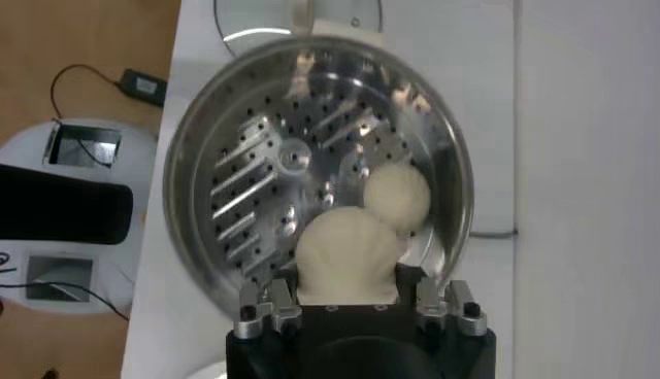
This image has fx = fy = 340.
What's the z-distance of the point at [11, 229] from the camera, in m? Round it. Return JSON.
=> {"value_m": 0.73}
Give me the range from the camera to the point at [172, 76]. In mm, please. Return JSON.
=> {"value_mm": 546}
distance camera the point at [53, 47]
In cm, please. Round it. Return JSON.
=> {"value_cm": 125}
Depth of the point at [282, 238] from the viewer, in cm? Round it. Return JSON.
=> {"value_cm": 38}
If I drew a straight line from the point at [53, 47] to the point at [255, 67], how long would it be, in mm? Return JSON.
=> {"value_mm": 1382}
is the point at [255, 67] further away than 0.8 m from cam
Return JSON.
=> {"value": false}
